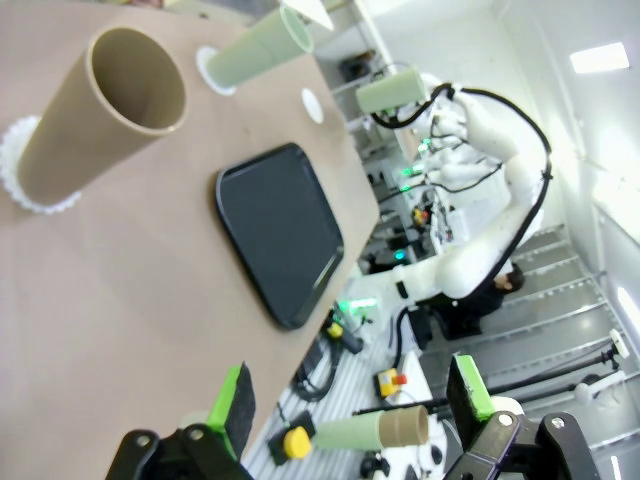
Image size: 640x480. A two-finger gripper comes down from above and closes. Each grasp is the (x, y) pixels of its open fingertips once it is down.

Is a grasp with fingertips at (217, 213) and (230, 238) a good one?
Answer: No

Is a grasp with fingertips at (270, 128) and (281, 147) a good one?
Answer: No

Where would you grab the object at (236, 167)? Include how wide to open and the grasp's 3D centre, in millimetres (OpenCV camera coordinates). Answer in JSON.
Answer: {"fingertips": [[221, 158], [235, 183]], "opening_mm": 42, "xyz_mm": [-131, -109, 514]}

